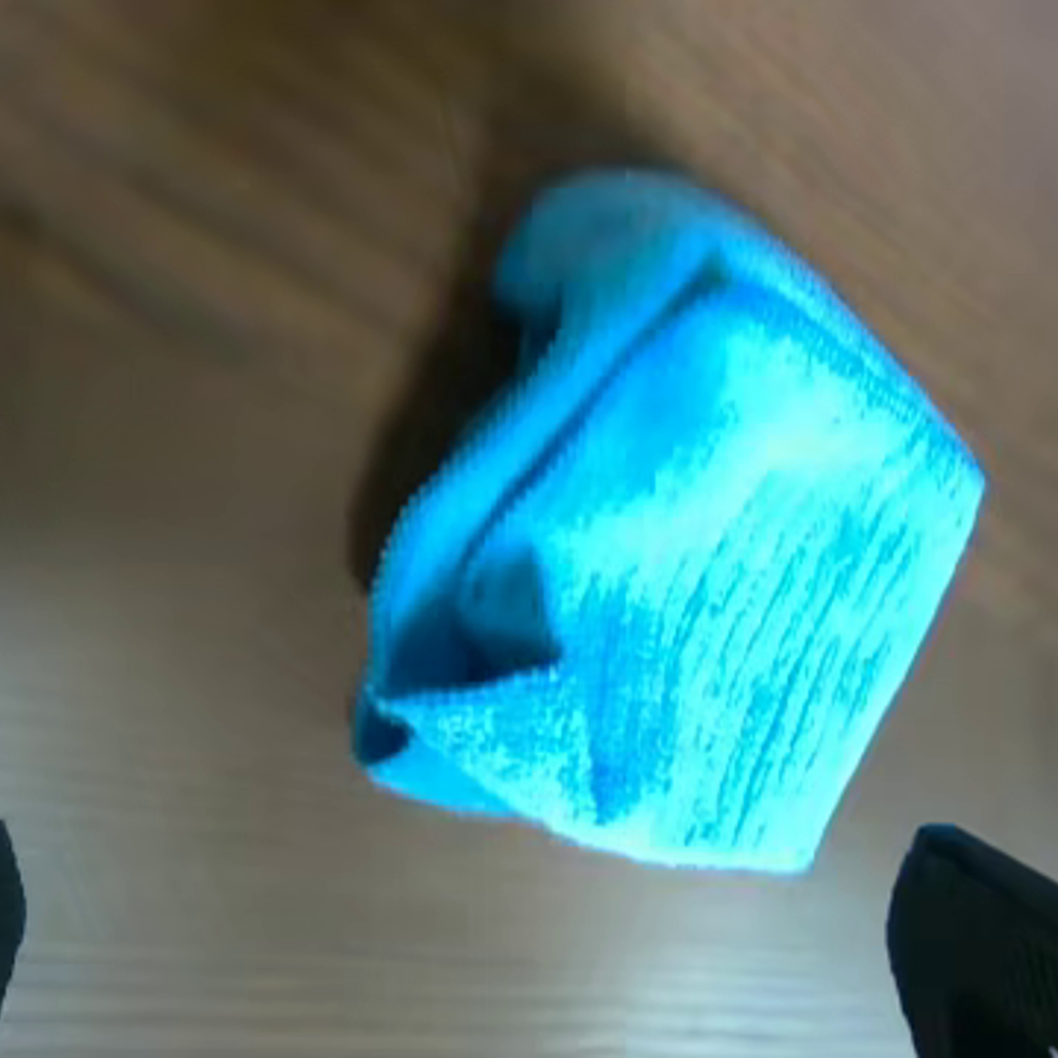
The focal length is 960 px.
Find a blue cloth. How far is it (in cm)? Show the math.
Position in the image: (668, 559)
Edges: (562, 831), (792, 253)
Apparent size = √((792 - 562)² + (831 - 253)²) = 622 px
Actual size ≈ 12.3 cm
Distance from the camera = focal length · actual size / apparent size = 960 · 12.3 / 622 = 19.0 cm
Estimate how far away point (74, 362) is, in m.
0.168
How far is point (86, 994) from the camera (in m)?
0.194
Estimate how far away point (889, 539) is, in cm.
23.0
